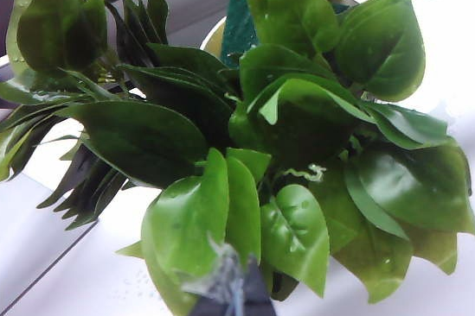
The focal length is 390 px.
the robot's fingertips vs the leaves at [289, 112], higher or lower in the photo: lower
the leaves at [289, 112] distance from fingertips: 9.0 cm
